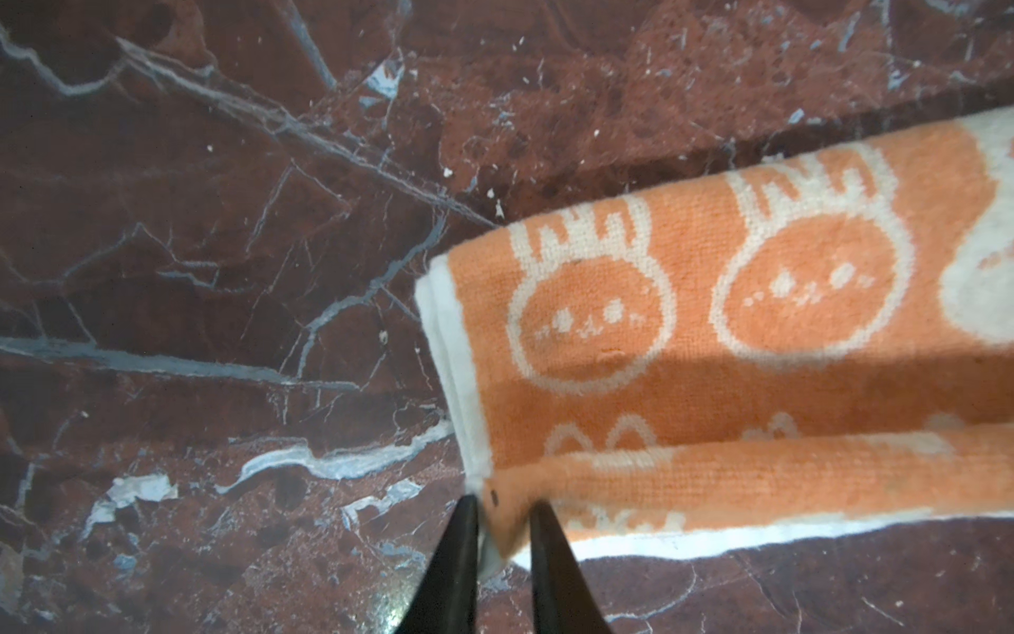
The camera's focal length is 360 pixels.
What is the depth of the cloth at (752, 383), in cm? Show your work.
Real span ~ 12.1 cm
Opposite edges: (709, 176), (786, 540)
Span in pixels = sqrt((786 - 709)**2 + (540 - 176)**2) = 372 px
Depth = focal length * real span / span in pixels = 360 * 12.1 / 372 = 11.7 cm
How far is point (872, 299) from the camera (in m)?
0.104
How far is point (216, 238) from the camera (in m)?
0.128
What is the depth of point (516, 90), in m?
0.112
